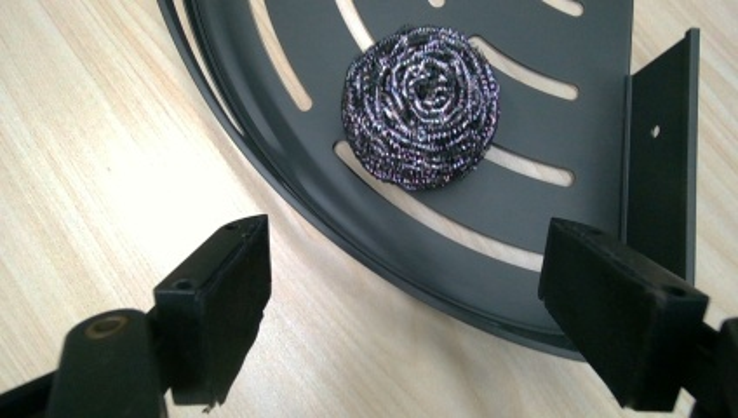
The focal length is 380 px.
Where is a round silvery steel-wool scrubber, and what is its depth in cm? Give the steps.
Position in the image: (422, 89)
Opposite edges: (350, 144), (491, 73)
Size in the image = sqrt((491 - 350)^2 + (144 - 73)^2) = 158 px
Actual size: about 6.0 cm
Depth = focal length * actual size / size in the image = 380 * 6.0 / 158 = 14.4 cm
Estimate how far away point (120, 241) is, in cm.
17.8
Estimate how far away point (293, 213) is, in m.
0.176
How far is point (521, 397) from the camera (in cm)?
16.5
